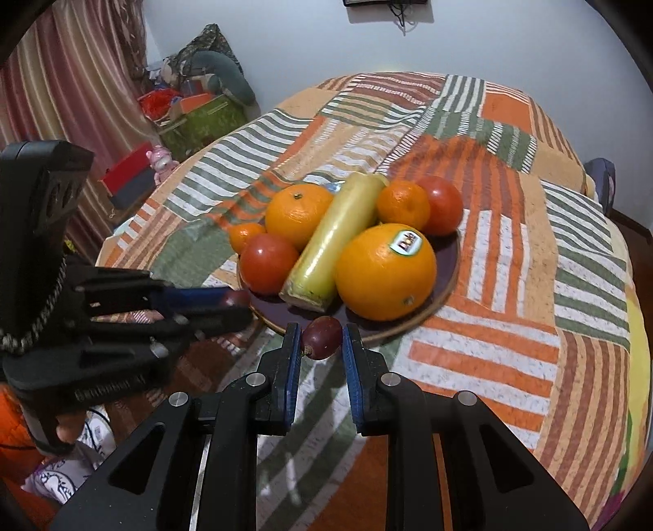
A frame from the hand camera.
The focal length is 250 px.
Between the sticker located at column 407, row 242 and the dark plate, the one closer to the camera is the sticker.
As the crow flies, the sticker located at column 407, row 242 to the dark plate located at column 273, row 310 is 4.2 inches.
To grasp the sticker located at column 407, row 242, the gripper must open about 0.5 inches.
